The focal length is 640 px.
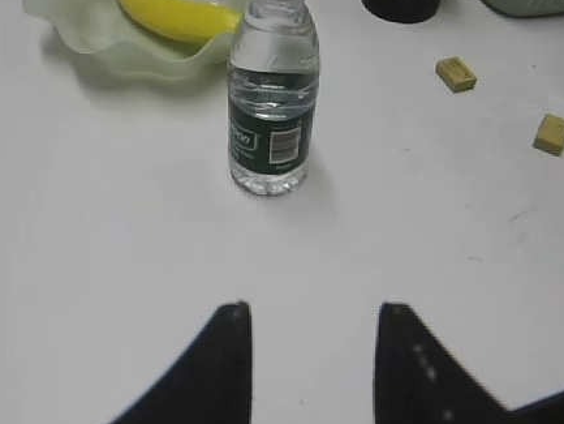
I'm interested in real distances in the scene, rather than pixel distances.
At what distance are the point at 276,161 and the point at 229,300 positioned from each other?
0.10 meters

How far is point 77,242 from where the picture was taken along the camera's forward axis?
42.6 cm

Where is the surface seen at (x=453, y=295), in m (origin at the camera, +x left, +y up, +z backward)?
(-0.111, -0.054, -0.416)

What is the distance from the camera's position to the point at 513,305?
1.360 ft

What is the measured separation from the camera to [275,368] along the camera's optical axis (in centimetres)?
37.9

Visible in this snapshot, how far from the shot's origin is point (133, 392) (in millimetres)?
366

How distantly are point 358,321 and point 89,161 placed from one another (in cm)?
22.6

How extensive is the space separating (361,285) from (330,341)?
0.05 metres

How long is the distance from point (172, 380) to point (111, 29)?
531 mm

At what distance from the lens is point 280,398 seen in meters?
0.37

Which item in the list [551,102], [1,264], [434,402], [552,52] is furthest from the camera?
[552,52]

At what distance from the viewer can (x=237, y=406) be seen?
10.2 cm

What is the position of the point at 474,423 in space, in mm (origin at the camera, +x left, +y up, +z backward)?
(-24, -26, -80)

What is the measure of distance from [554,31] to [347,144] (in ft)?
0.88

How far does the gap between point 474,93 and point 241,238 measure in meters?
0.25

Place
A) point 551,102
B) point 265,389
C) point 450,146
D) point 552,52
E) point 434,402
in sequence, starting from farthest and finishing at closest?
point 552,52
point 551,102
point 450,146
point 265,389
point 434,402

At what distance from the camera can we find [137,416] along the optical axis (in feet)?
0.27

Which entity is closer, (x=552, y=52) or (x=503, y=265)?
(x=503, y=265)

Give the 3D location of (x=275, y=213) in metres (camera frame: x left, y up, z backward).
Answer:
(0.005, -0.001, -0.450)

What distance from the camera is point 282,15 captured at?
1.167 ft

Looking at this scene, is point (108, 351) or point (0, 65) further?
point (0, 65)

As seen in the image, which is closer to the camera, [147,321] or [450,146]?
[147,321]

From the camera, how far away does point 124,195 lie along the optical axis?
452mm
